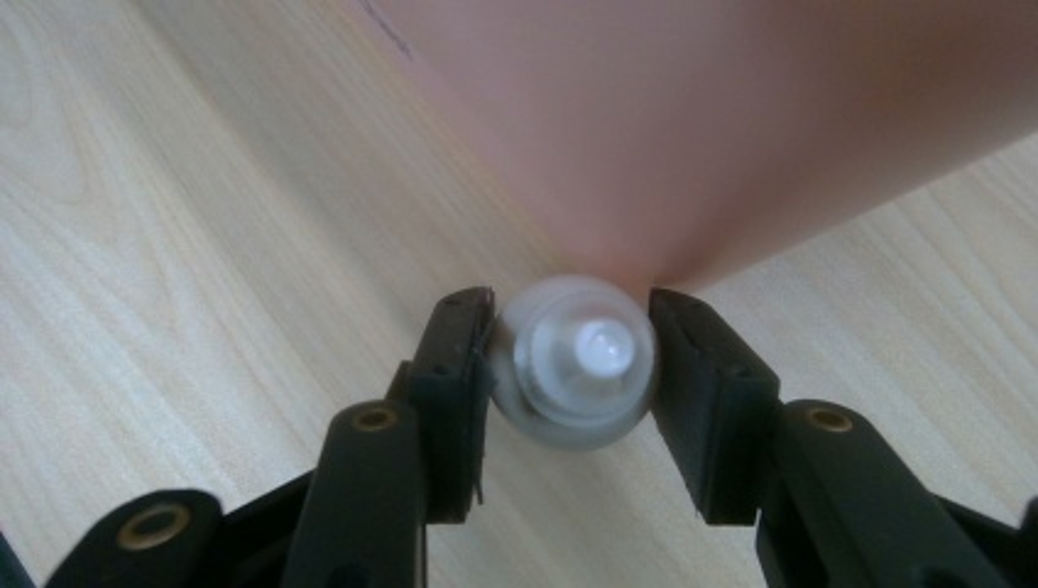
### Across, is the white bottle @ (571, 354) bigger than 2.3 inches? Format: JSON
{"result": false}

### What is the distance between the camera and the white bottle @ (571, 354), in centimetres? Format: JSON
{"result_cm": 8.0}

